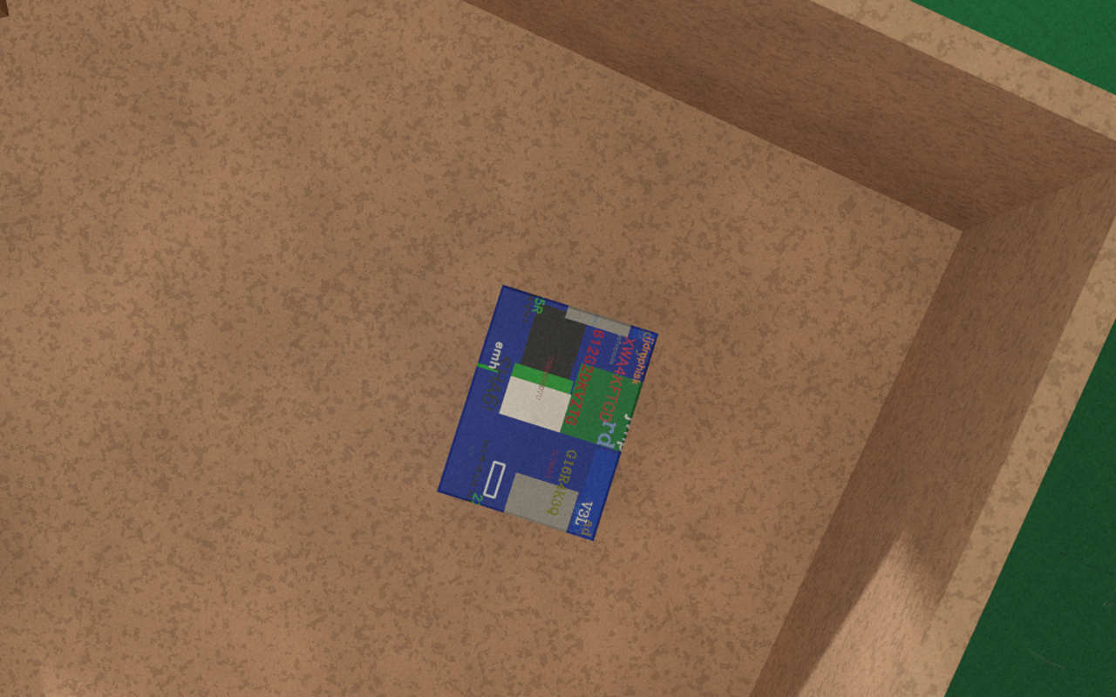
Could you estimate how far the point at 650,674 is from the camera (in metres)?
0.535

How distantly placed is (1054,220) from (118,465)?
0.308 m

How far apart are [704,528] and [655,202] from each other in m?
0.110

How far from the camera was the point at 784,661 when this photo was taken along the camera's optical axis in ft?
1.662

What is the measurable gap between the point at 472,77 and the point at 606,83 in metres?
0.045

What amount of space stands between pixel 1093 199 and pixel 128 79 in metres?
0.316

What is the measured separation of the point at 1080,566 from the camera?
1.770 ft

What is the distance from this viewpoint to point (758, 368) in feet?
1.767

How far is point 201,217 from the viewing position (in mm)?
540

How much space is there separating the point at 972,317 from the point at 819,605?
100mm

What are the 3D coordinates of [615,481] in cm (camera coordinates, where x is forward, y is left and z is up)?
(53.7, -1.9, -4.4)

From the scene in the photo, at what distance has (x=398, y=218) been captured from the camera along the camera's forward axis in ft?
1.773

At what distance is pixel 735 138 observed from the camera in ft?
1.776

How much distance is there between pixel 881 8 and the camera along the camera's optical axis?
1.229 ft

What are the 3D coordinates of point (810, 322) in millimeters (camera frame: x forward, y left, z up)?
(539, -84, 9)

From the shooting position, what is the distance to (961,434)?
16.55 inches

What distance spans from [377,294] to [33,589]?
0.151 m

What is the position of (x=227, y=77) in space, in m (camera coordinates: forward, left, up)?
(0.542, 0.111, 0.091)
